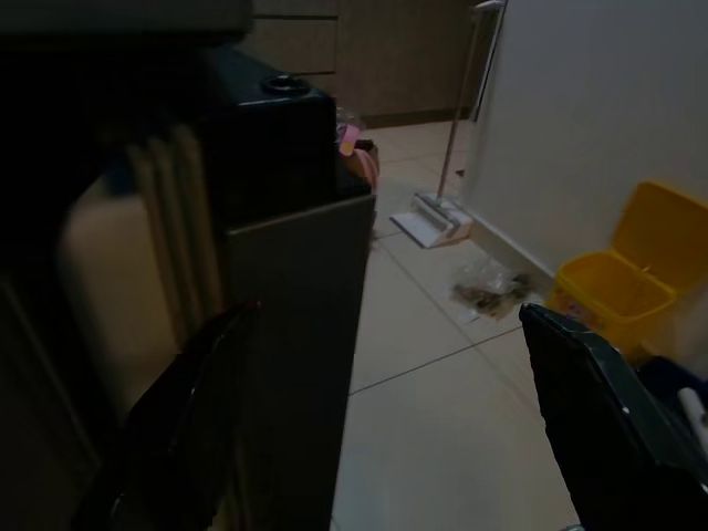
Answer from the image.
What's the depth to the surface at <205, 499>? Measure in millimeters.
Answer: 77 mm.
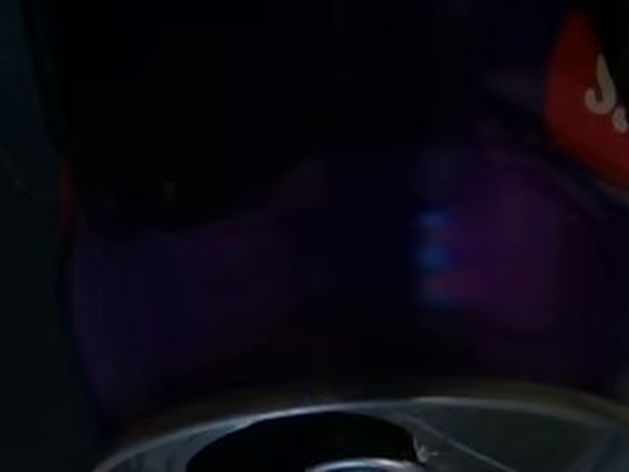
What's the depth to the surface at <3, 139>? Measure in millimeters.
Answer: 76 mm.
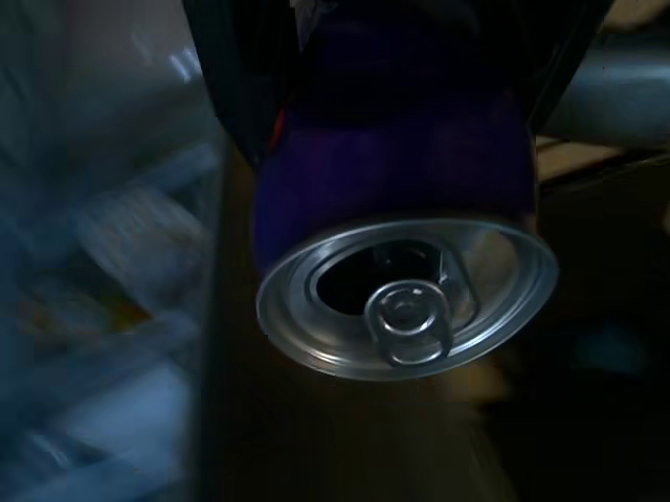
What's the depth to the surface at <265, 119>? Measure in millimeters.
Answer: 66 mm.
